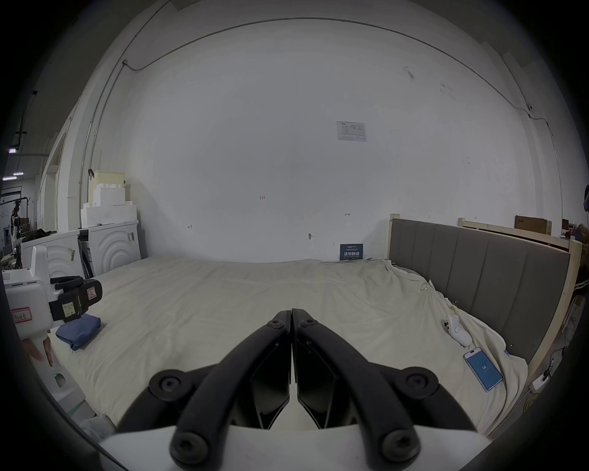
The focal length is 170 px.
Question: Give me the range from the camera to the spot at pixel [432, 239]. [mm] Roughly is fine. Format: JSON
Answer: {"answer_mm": 633}

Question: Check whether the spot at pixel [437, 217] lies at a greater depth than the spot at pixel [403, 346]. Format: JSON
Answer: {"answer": true}

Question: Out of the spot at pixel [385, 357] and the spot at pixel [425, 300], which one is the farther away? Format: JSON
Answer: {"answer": "spot at pixel [425, 300]"}

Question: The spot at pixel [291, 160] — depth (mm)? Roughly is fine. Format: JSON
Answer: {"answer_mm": 1161}

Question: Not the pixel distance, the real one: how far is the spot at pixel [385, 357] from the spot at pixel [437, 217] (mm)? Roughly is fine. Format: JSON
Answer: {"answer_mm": 1351}

